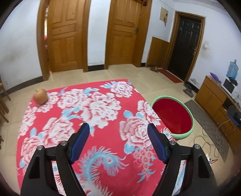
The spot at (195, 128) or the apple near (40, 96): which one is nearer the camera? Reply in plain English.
Weighing the spot at (195, 128) against the apple near (40, 96) for camera distance, the nearer is the apple near (40, 96).
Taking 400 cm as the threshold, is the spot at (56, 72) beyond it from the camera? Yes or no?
no
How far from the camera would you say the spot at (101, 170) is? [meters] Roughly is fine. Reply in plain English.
The spot at (101, 170) lies at roughly 0.17 m from the camera.
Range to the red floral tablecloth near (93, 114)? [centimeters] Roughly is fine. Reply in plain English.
The distance between the lens and the red floral tablecloth near (93, 114) is 31 cm.
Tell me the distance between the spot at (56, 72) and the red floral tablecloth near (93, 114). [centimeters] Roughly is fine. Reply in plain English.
The real-world distance between the spot at (56, 72) and the red floral tablecloth near (93, 114) is approximately 204 cm.
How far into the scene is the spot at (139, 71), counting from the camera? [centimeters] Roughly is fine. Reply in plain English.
The spot at (139, 71) lies at roughly 208 cm from the camera.
